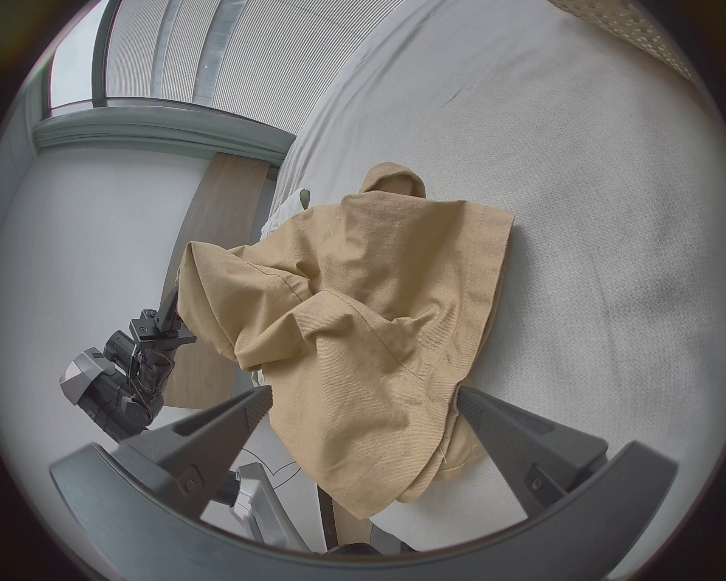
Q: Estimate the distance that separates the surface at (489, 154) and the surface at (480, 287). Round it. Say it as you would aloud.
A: Ten centimetres
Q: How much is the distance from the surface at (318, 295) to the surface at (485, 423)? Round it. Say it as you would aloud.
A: Twelve centimetres
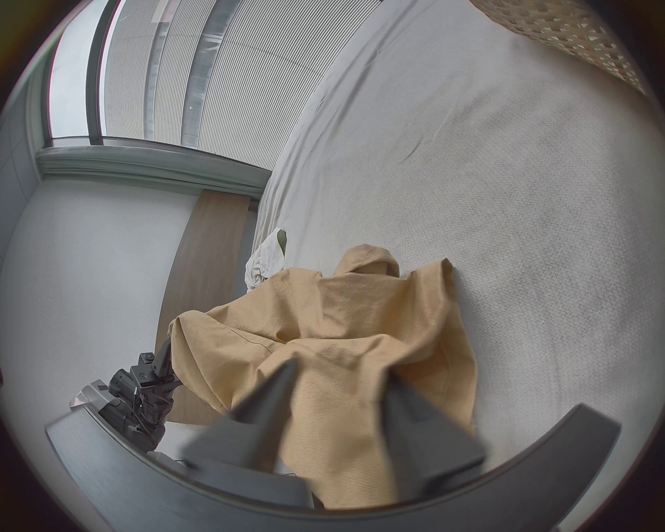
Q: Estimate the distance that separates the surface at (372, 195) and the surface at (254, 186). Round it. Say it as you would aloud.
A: One hundred thirty-one centimetres
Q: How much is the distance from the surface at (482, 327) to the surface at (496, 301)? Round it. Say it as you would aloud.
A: Two centimetres
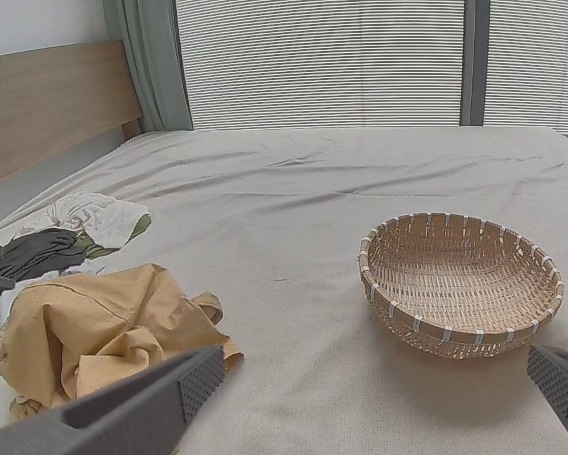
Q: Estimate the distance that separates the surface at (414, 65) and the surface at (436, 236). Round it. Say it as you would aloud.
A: One hundred six centimetres
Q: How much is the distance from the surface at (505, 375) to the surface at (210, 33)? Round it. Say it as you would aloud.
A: One hundred sixty-five centimetres
